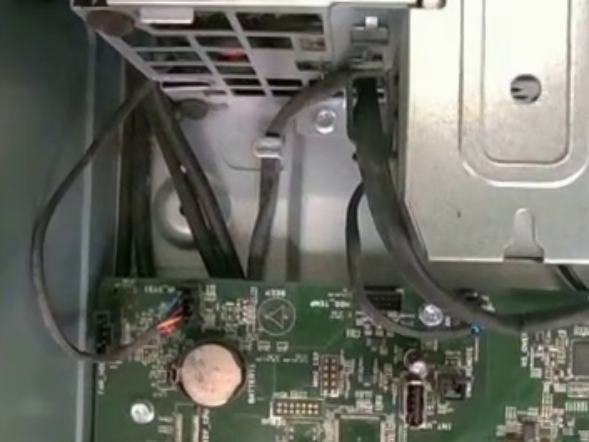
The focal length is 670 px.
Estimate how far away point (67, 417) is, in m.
0.206
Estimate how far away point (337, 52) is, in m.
0.171
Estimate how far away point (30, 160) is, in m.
0.177
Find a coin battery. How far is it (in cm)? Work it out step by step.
Position in the image: (209, 371)
Edge pixels: (188, 350), (234, 396)
Size in the image = √((234 − 188)² + (396 − 350)²) = 65 px
Physical size ≈ 2.1 cm
Depth = focal length × physical size ÷ size in the image = 670 × 2.1 ÷ 65 = 21.6 cm
